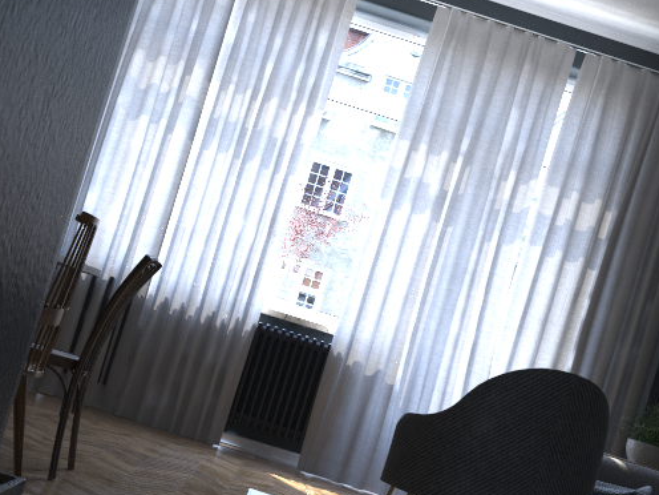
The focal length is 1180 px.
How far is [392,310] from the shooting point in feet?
21.9

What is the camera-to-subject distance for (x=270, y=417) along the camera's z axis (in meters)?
6.80

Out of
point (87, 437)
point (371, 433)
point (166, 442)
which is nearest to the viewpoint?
point (87, 437)

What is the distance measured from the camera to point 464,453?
324 cm

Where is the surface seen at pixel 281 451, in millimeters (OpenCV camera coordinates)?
(-281, 1182, 6767)

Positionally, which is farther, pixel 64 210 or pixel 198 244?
pixel 198 244

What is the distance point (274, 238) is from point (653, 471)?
8.04ft

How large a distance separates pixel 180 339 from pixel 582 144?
2540mm

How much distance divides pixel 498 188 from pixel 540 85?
2.16 ft

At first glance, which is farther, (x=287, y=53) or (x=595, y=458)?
(x=287, y=53)

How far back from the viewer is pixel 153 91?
6815mm

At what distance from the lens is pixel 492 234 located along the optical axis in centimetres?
669

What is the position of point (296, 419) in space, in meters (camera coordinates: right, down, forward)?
(-0.19, 0.98, 6.69)

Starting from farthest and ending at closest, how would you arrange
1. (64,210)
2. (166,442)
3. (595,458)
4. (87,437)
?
1. (166,442)
2. (87,437)
3. (595,458)
4. (64,210)

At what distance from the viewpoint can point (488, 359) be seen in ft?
21.8

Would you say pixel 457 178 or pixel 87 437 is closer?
pixel 87 437

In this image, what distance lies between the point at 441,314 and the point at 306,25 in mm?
1803

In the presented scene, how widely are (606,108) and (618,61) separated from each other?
286mm

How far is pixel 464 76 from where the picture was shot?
6.83 metres

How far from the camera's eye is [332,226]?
23.0 ft

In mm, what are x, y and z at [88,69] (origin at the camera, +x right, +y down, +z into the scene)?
(-240, -175, 1193)

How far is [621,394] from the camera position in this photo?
6699 millimetres

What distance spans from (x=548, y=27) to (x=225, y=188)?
7.00 ft
